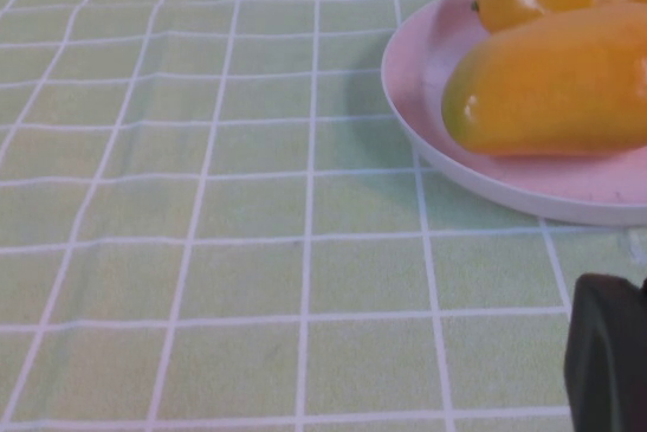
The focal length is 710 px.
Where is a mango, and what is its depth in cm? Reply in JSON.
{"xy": [608, 78], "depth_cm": 27.3}
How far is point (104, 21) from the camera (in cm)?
42.5
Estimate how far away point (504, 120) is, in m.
0.277
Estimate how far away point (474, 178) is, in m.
0.285
